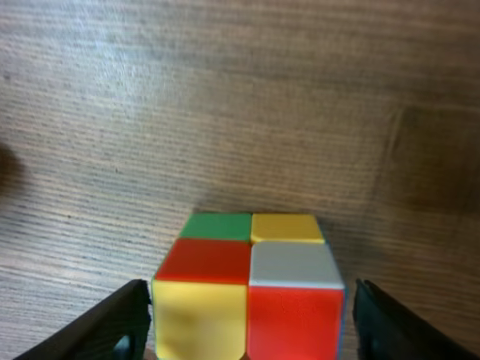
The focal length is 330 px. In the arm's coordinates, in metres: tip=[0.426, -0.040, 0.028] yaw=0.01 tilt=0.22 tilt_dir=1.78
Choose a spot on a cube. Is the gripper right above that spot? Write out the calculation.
Cube: at (296, 284)
Going straight down, the gripper lands at: (250, 295)
Gap right in the picture ≈ 0.012 m
Gap up in the picture ≈ 0.012 m
Picture right, in the arm's axes = (cos(yaw), sin(yaw)) = (cos(0.01), sin(0.01)) = (1.000, 0.010)
Picture up, in the arm's axes = (-sin(yaw), cos(yaw)) = (-0.010, 1.000)
Move = gap right × picture right + gap up × picture up = 0.012 × (1.000, 0.010) + 0.012 × (-0.010, 1.000) = (0.012, 0.012) m
Goal = tip + move = (0.426, -0.040) + (0.012, 0.012) = (0.438, -0.028) m
Length of the move = √(0.012² + 0.012²) = 0.017 m
Lined up (within 0.02 m)? 0.017 < 0.02, so yes
